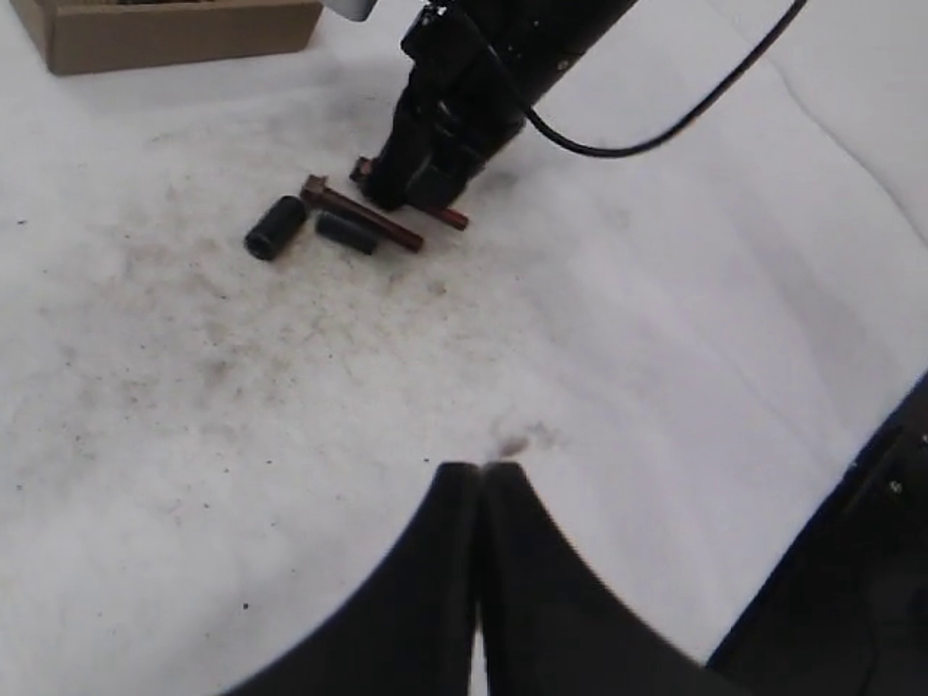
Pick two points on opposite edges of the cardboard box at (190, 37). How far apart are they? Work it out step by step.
Physical size ≈ 15.1 cm
Endpoints: (32, 37), (308, 37)
Size in pixels = 308 − 32 = 276 px
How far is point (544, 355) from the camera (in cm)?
41.6
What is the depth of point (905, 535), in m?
0.467
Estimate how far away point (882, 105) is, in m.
0.682
